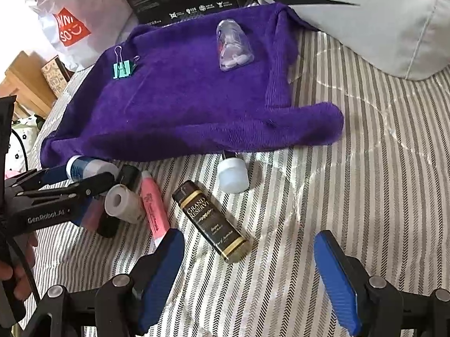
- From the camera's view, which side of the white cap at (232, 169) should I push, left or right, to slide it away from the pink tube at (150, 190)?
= left
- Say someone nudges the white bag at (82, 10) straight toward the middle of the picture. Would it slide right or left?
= right
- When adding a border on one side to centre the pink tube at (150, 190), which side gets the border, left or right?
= left
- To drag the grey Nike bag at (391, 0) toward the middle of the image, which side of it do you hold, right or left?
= left
